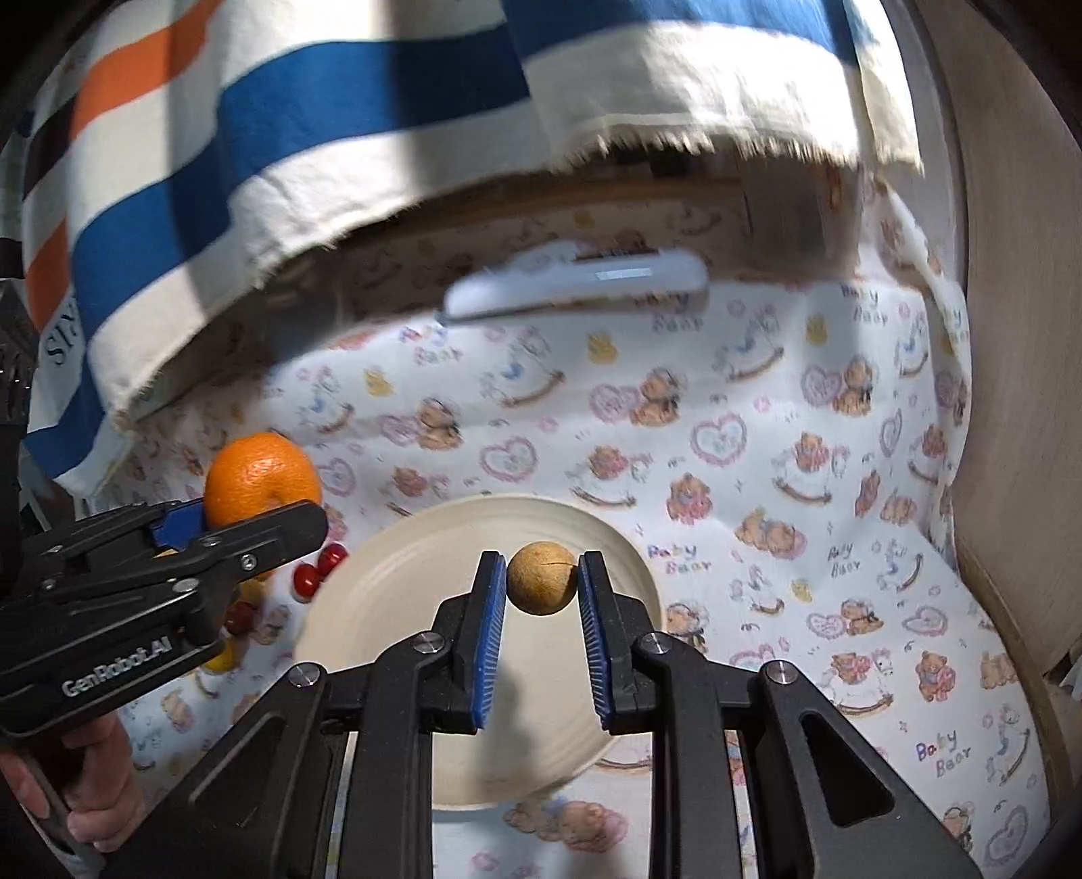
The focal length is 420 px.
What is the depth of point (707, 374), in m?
0.215
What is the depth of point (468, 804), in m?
0.110
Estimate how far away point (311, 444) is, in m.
0.259
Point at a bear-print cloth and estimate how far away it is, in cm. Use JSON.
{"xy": [778, 474], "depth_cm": 22.4}
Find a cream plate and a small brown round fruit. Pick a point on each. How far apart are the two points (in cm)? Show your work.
Cream plate: pixel (379, 596), depth ≈ 22.8 cm
Small brown round fruit: pixel (542, 577), depth ≈ 11.8 cm
Offset in the image plane ≈ 11.0 cm
Depth offset = 22.8 - 11.8 = 11.0 cm
Distance = √(offset in the image plane² + depth offset²) = √(11.0² + 11.0²) = 15.6 cm
